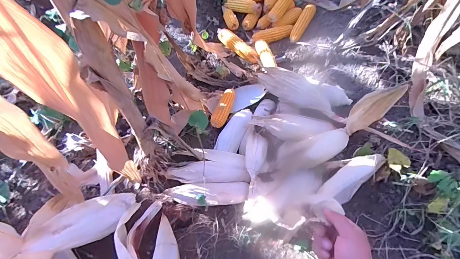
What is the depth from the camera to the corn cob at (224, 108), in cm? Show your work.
Edge pixels: (233, 89), (213, 127)
Physical size across the line of sight ≈ 13.3 cm
Apparent size = √((233 - 213)² + (127 - 89)²) = 43 px
Focal length ≈ 250 px
Distance = focal length · physical size / apparent size = 250 · 13.3 / 43 = 77.3 cm
